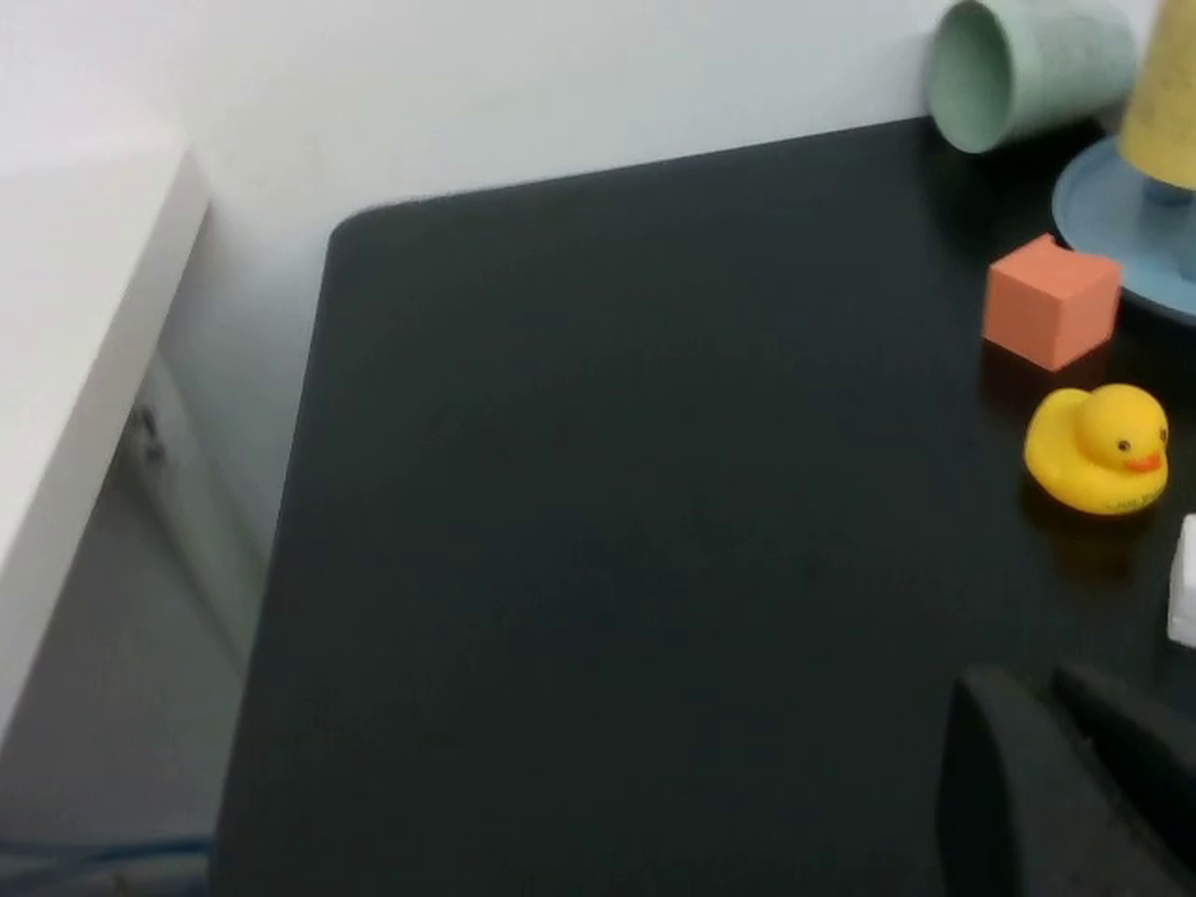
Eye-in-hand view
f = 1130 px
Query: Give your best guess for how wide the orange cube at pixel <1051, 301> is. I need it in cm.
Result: 6.2 cm, roughly.
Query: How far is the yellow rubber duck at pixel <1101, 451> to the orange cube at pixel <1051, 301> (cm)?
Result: About 9.1 cm, straight-line.
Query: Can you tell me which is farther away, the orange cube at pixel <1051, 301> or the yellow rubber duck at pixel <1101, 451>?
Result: The orange cube is farther.
